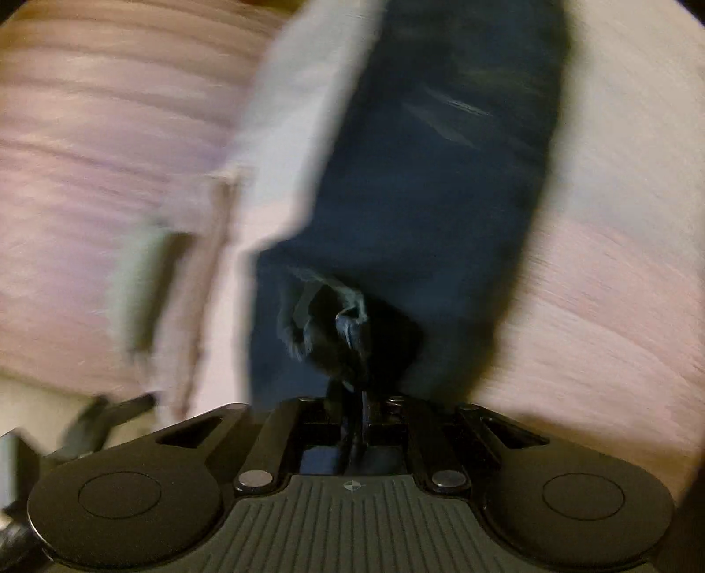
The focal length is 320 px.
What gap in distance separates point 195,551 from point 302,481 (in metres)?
0.027

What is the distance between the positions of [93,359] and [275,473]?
6.878ft

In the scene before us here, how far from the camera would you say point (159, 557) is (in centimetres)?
3.3

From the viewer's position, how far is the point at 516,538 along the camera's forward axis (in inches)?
1.56

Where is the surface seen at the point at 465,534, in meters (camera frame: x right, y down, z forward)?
(0.019, 0.037, 0.043)

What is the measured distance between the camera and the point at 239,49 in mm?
1418

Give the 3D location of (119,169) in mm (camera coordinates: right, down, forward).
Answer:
(-1259, -756, 1338)

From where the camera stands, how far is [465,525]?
46 millimetres

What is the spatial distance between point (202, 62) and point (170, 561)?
7.024ft

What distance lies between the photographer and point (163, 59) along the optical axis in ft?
4.043

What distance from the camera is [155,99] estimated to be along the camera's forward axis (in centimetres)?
130.8

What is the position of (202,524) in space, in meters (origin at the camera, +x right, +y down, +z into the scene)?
(-0.026, 0.036, 0.043)

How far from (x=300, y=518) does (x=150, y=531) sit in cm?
2.7

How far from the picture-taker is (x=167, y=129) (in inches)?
55.26

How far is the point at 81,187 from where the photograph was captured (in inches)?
48.55

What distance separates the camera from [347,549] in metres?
0.041
